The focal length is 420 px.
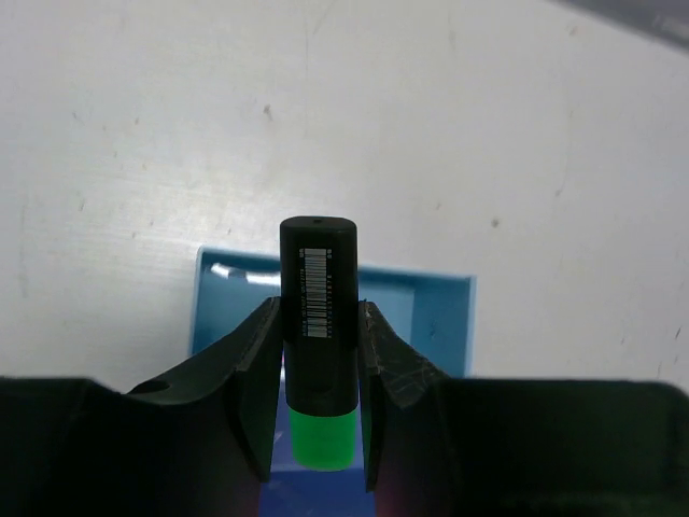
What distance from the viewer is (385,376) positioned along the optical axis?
0.081 meters

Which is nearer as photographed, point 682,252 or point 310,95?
point 310,95

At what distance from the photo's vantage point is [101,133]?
274 mm

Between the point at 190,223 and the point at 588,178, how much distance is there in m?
0.352

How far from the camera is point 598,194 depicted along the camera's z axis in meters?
0.391

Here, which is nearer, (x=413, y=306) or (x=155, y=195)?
(x=155, y=195)

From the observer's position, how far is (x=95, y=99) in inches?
10.78

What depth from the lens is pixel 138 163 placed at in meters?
0.280

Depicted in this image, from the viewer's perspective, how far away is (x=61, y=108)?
0.268 meters

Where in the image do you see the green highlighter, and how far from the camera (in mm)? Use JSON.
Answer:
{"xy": [319, 275], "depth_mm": 132}

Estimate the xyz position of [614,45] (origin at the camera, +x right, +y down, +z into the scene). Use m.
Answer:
(0.268, -0.209, 0.403)

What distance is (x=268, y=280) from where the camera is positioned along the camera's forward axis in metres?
0.305

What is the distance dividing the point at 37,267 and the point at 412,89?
0.298 metres

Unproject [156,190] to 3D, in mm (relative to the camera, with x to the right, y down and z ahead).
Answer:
(-121, -49, 283)

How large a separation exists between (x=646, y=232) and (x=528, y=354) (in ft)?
0.592

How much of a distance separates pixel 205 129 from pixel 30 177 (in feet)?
0.367

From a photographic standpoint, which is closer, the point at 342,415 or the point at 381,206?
the point at 342,415

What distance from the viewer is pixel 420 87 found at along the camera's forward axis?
343 mm
